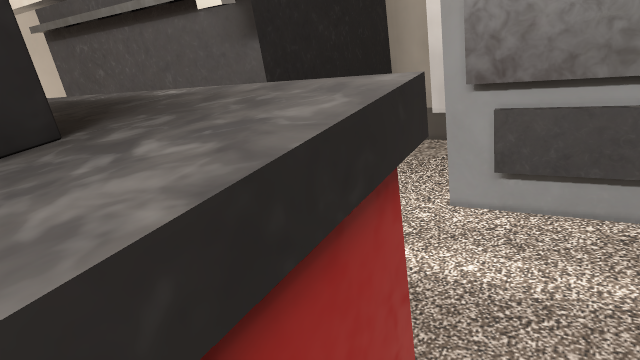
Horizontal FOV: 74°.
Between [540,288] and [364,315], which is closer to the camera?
[364,315]

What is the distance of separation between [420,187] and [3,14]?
2018 mm

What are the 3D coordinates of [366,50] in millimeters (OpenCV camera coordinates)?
(229, -639, 2100)

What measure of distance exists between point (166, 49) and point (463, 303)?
1413 mm

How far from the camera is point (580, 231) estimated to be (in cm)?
156.2

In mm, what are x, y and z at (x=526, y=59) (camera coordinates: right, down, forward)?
(716, -418, 1476)

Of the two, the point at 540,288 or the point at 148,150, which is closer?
the point at 148,150

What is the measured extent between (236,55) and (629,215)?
1.533m

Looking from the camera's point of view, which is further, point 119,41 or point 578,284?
point 119,41

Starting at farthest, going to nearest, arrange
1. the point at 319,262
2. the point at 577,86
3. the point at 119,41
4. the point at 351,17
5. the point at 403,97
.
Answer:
the point at 351,17 → the point at 119,41 → the point at 577,86 → the point at 403,97 → the point at 319,262

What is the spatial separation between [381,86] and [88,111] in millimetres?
280

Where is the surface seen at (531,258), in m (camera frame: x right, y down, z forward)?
(0.723, 0.268, 1.456)

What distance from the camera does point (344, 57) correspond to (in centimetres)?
192.0

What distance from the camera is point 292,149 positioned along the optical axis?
0.590 feet

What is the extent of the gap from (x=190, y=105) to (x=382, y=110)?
0.528 feet

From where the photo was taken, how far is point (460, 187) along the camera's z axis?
1.849 m

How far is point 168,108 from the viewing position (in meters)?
0.338

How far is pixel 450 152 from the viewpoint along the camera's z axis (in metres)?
1.811

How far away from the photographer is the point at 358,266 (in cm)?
28.7

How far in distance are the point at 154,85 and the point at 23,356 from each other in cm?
185.0

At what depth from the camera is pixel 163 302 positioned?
129mm

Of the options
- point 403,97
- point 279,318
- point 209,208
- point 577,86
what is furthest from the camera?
point 577,86

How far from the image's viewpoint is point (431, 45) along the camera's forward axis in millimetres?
2598
